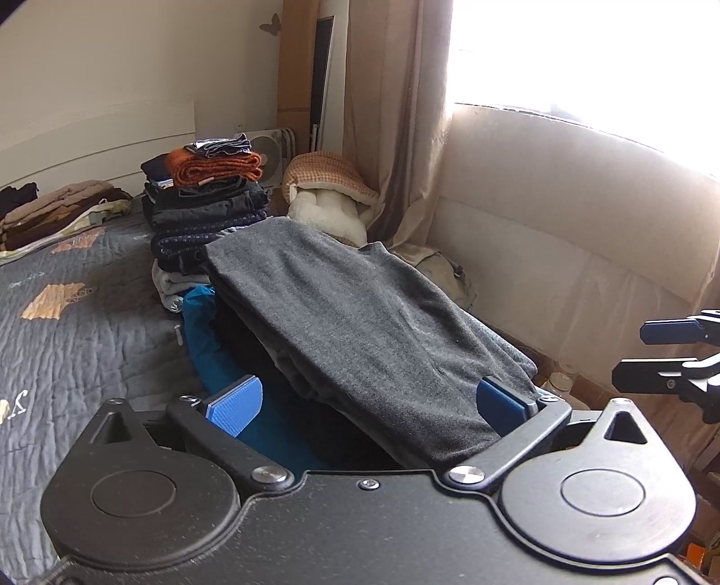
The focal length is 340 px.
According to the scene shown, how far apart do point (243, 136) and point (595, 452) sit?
2.406 feet

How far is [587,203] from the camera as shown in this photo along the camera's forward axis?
88.2cm

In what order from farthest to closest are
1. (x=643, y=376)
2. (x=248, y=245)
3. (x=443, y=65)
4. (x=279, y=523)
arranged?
(x=443, y=65)
(x=248, y=245)
(x=643, y=376)
(x=279, y=523)

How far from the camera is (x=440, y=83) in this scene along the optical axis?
3.282ft

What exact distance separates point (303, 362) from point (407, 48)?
121.9 cm

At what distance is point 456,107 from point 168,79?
1509mm

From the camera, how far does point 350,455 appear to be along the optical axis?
13.81 inches

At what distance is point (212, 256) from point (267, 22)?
1.997m

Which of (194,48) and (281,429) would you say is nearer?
(281,429)

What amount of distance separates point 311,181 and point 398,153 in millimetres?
350

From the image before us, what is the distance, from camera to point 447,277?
3.924 feet

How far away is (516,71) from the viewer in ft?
3.047

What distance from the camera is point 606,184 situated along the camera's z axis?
2.671 ft

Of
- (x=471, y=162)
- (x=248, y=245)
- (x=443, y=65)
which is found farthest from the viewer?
(x=471, y=162)

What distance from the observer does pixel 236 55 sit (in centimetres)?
149.1

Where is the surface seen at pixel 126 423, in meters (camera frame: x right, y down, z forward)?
(-0.069, 0.036, 0.072)

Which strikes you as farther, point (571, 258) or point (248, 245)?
point (571, 258)

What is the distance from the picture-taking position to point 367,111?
1338 millimetres

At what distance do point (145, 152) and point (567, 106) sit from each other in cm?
191.7

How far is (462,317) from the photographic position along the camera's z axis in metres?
0.398

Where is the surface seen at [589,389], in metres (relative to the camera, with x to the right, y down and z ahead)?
(0.807, 0.337, 1.016)

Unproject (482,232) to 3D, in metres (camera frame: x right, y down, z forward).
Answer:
(0.424, -0.243, 1.209)

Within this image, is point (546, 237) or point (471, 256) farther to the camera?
point (471, 256)
